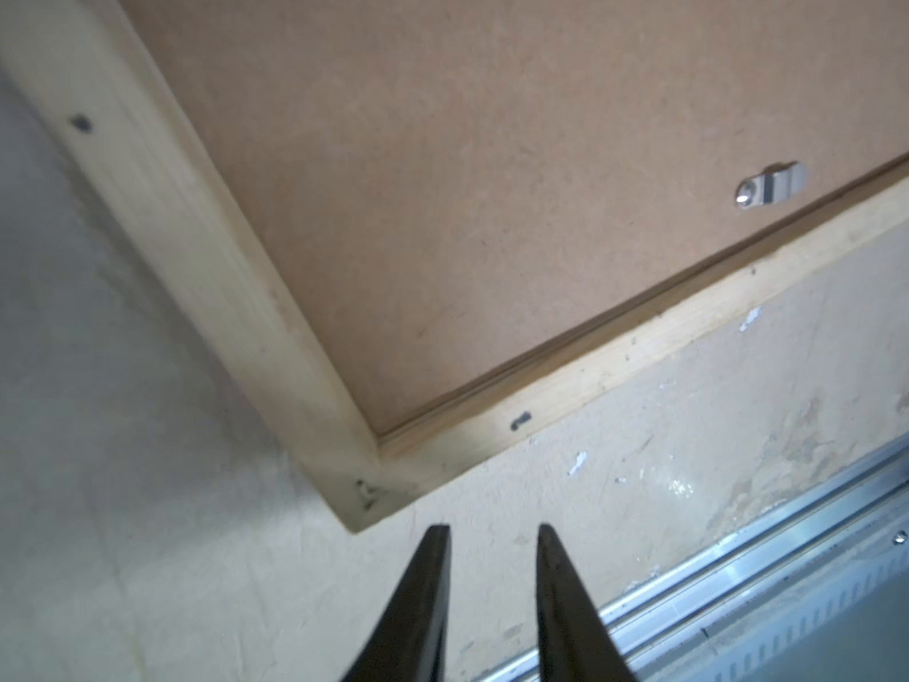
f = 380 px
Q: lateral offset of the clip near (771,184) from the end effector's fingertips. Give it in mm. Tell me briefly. 87 mm right to line up with the clip near (771,184).
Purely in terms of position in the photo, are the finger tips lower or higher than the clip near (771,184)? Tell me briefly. The finger tips are lower in the photo.
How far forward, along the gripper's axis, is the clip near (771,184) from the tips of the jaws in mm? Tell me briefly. 60 mm.
